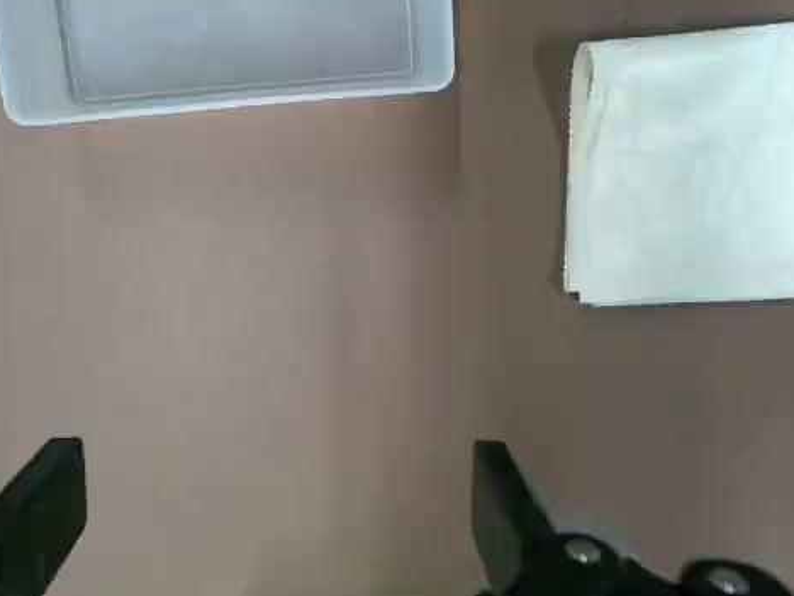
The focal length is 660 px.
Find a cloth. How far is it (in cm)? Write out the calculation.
Pixel: (713, 141)
Edges: (711, 33), (711, 299)
Apparent span = 299 − 33 = 266 px
Actual span ≈ 22.8 cm
Depth = focal length × actual span / apparent span = 660 × 22.8 / 266 = 56.6 cm
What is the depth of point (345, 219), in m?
0.585
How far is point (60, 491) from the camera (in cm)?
12.8
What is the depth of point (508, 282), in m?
0.594
